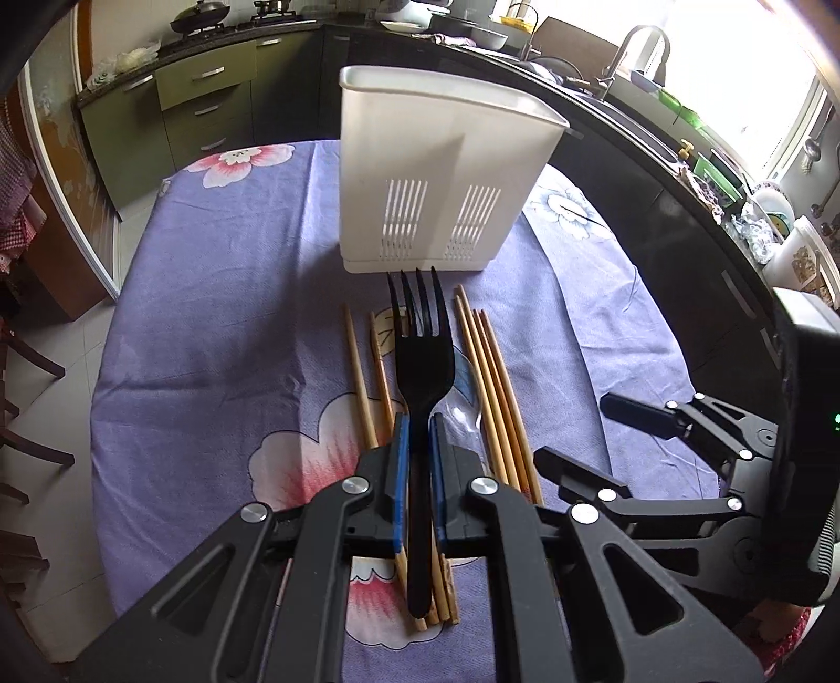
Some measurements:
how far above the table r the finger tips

I'd estimate 7.6 cm.

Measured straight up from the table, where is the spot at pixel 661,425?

It's 8.6 cm up.

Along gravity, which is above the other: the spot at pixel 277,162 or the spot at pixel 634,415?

The spot at pixel 634,415 is higher.

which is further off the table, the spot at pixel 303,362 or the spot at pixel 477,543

The spot at pixel 477,543 is higher.

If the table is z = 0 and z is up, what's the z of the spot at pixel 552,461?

Its height is 7.3 cm.

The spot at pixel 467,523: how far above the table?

Its height is 12.6 cm.

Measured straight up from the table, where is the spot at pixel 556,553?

It's 13.1 cm up.

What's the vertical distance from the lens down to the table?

It's 20.4 cm up.

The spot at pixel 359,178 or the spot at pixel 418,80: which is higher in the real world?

The spot at pixel 418,80 is higher.

